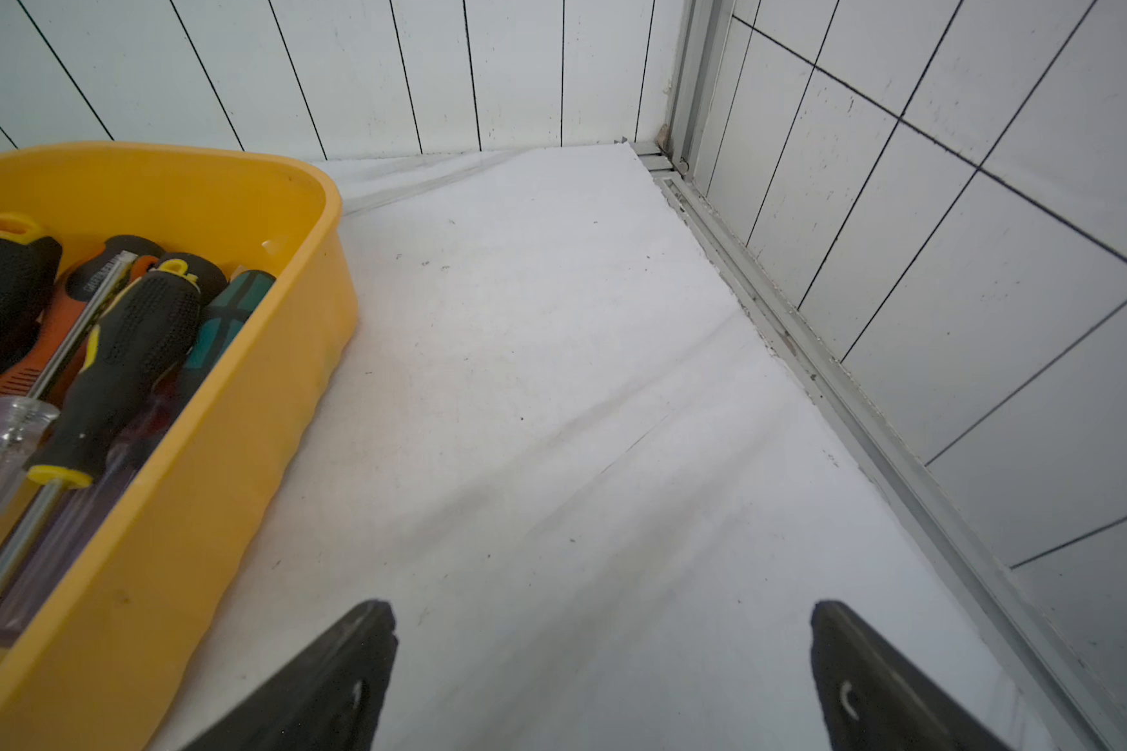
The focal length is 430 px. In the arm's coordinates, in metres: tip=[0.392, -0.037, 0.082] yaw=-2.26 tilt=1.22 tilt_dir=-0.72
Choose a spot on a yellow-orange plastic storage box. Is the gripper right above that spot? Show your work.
Yellow-orange plastic storage box: pixel (92, 671)
Going straight down, the gripper lands at: (589, 690)
Gap right in the image ≈ -0.115 m
Gap up in the image ≈ -0.008 m (as if seen from straight overhead; perspective puts the point's pixel above the landing spot)
Image right, in the arm's axes = (cos(yaw), sin(yaw)) = (cos(-2.26), sin(-2.26)) = (-0.636, -0.772)
Image up, in the arm's axes = (-sin(yaw), cos(yaw)) = (0.772, -0.636)
Move = gap right · image right + gap up · image up = -0.115 · (-0.636, -0.772) + (-0.008) · (0.772, -0.636) = (0.067, 0.094) m
New position = tip + move = (0.392, -0.037) + (0.067, 0.094) = (0.459, 0.057) m
Length of the move = √(0.067² + 0.094²) = 0.115 m
Lined up (within 0.02 m)? 0.115 ≥ 0.02, so no
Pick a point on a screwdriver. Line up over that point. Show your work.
Screwdriver: pixel (139, 340)
Going straight down, the gripper lands at: (589, 690)
Gap right in the image ≈ -0.177 m
Gap up in the image ≈ 0.092 m
Image right, in the arm's axes = (cos(yaw), sin(yaw)) = (cos(-2.26), sin(-2.26)) = (-0.636, -0.772)
Image up, in the arm's axes = (-sin(yaw), cos(yaw)) = (0.772, -0.636)
Move = gap right · image right + gap up · image up = -0.177 · (-0.636, -0.772) + 0.092 · (0.772, -0.636) = (0.184, 0.078) m
New position = tip + move = (0.392, -0.037) + (0.184, 0.078) = (0.576, 0.041) m
Length of the move = √(0.184² + 0.078²) = 0.200 m
Lined up to begin with (within 0.02 m)? 0.200 ≥ 0.02, so no
